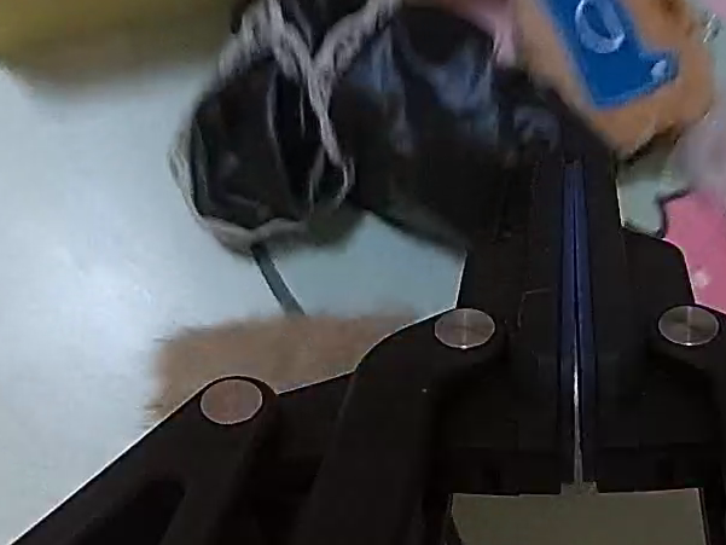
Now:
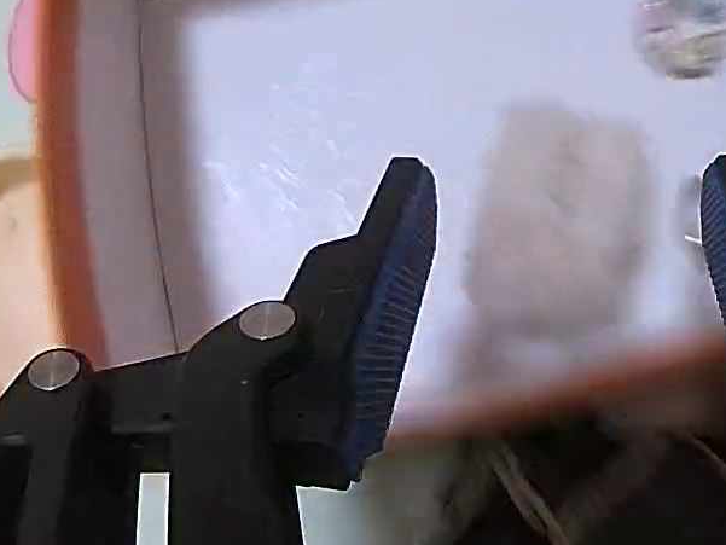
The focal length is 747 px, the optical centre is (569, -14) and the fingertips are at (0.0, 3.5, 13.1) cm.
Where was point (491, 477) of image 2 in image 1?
[256, 41]
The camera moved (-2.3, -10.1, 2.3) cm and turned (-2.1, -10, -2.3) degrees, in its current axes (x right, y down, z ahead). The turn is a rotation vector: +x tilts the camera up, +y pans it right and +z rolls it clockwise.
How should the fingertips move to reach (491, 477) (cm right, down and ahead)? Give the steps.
In image 1: (256, 41)
Lens distortion: too large to triangulate
Estimated depth ≈ 13.6 cm
Right of the camera ≈ -1.7 cm
Down from the camera ≈ 10.7 cm
From the fingertips = (right, down, depth) - fingertips = (-1.7, 10.7, 13.6) - (0.0, 3.5, 13.1) = (-1.7, 7.2, 0.5) cm
Would closing now pinch that exact spot? no
